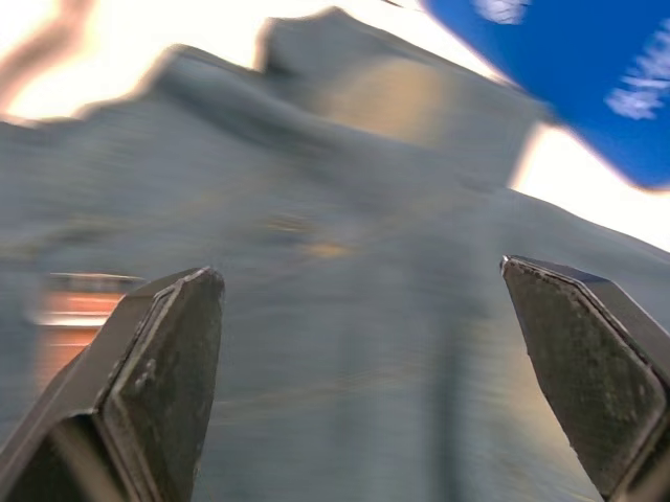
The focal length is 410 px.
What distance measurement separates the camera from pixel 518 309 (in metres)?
0.097

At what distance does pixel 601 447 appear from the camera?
0.068 m

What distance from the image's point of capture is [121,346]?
0.203 feet

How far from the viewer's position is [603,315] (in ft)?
0.221

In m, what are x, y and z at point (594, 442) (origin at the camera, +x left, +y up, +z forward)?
(-0.046, -0.034, 0.070)

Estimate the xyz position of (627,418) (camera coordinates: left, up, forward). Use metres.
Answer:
(-0.046, -0.026, 0.062)

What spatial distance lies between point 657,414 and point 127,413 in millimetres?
74

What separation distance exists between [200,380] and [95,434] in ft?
0.084

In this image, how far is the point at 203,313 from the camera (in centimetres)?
8.5

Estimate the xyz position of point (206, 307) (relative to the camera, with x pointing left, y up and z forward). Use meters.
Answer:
(0.026, -0.013, 0.088)

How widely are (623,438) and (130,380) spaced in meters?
0.075

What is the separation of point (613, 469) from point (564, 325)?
0.024 m

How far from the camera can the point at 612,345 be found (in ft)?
0.211

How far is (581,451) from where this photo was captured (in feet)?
0.239

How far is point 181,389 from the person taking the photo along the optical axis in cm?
7.0

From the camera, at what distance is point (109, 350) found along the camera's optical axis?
0.202ft
